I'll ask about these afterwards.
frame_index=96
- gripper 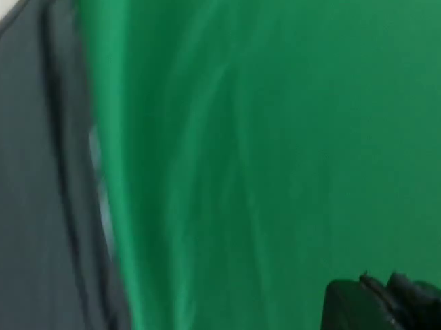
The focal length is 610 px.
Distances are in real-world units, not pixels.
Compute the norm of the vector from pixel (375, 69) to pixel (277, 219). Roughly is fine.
Roughly 17 cm

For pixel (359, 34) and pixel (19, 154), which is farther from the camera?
Pixel (359, 34)

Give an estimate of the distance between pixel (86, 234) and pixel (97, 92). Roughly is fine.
Roughly 12 cm

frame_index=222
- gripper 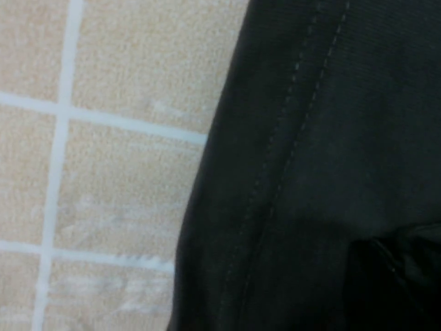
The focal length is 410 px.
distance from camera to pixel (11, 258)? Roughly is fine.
Roughly 11 cm

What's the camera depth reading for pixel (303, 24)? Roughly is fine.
Roughly 9 cm

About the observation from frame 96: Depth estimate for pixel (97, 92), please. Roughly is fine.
Roughly 50 cm

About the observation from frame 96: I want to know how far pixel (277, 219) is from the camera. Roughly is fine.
Roughly 60 cm

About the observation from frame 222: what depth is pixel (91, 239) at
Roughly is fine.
Roughly 11 cm

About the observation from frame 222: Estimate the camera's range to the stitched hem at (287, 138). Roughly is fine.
Roughly 10 cm

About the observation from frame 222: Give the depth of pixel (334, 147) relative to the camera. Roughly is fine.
Roughly 11 cm

